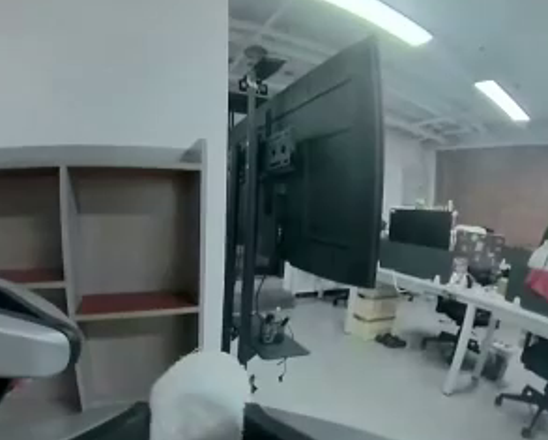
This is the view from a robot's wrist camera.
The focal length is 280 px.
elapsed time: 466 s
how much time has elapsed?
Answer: 466 s
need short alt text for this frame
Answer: Office interior with a wooden shelf, a screen on a stand, and desks with chairs.
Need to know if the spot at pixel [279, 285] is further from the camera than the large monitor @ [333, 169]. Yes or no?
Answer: Yes
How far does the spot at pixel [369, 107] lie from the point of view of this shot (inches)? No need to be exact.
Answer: Approximately 31 inches
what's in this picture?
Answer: An office with a wooden shelf unit against a white wall on the left, a big dark screen on a stand seen from behind, and white desks with black office chairs on the right.
